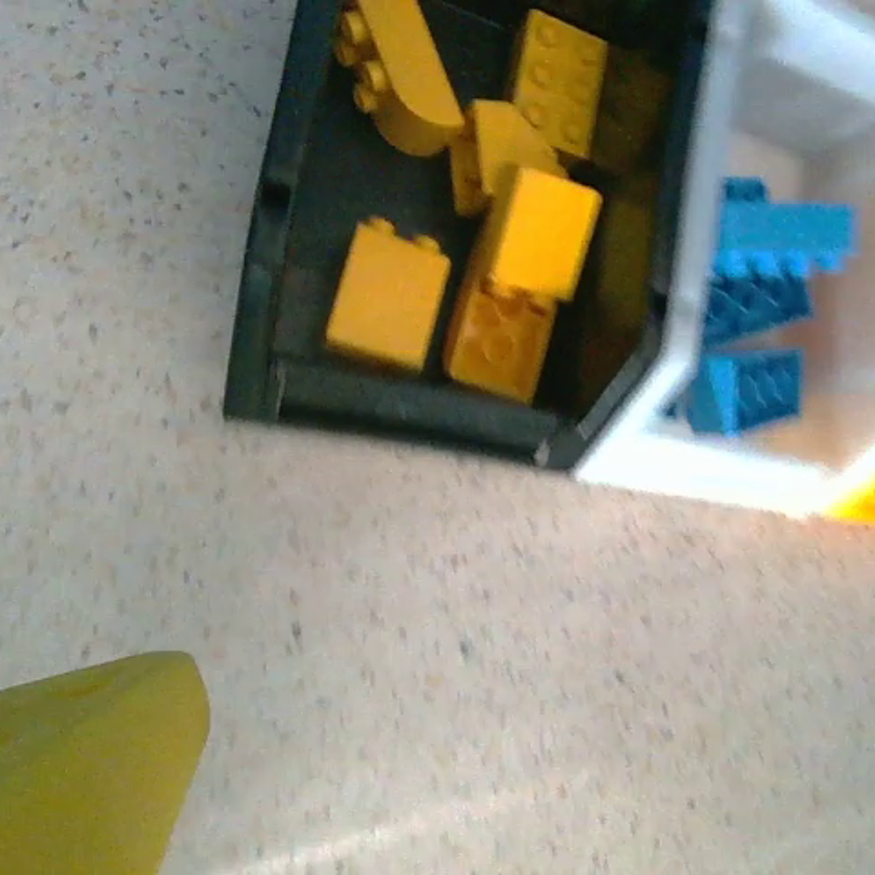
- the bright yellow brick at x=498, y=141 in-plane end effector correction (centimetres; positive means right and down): -2.1, -5.3
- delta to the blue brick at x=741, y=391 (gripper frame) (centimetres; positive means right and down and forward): 7.3, 3.9, 19.3
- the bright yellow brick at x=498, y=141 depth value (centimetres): 24.3
